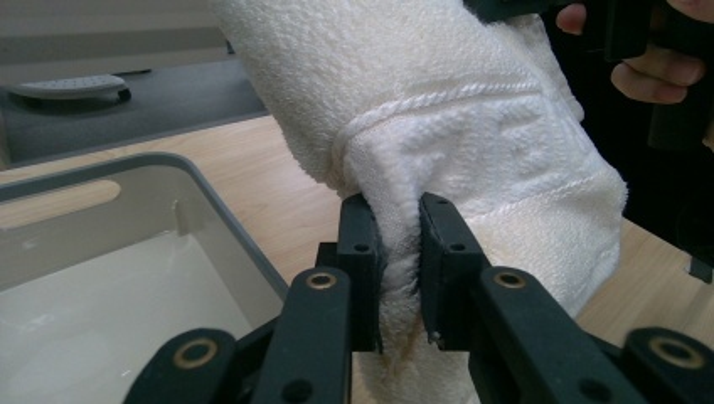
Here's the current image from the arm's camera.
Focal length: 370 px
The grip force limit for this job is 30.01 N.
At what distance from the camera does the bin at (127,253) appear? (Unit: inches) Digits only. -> 13.0
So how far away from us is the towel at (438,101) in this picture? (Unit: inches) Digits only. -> 4.1
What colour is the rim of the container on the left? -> Grey
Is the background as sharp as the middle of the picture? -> No, the background looks softer than the middle of the picture.
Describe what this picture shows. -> A black gripper pinches a white towel above a light wooden table, with an open plastic bin on the left and a person's hand at the upper right.
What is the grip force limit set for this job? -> The grip force limit is 30.01 N.
